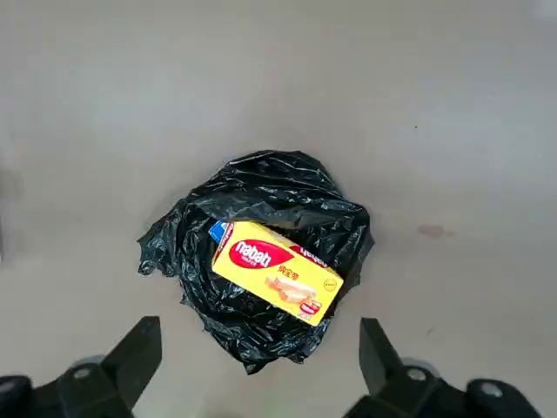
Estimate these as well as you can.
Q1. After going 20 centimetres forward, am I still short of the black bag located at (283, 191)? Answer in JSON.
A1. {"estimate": true}

